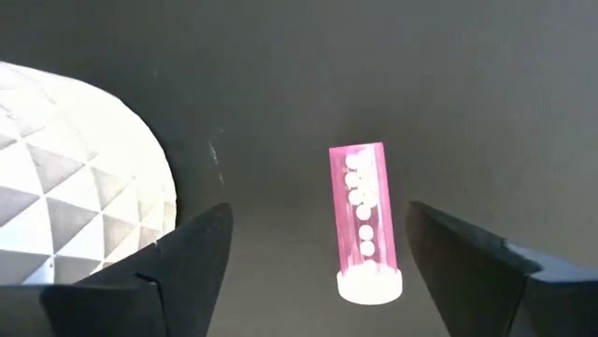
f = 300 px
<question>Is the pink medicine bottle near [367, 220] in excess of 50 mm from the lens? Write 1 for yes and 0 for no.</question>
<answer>1</answer>
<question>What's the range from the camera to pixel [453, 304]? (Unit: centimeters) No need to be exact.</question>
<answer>8 cm</answer>
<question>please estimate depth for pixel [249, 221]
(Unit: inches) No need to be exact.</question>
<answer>5 in</answer>
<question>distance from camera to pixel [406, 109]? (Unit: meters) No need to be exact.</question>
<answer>0.11 m</answer>
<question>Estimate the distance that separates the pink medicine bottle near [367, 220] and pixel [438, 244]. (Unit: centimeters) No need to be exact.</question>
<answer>2 cm</answer>
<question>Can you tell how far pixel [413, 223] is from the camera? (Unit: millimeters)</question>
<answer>102 mm</answer>
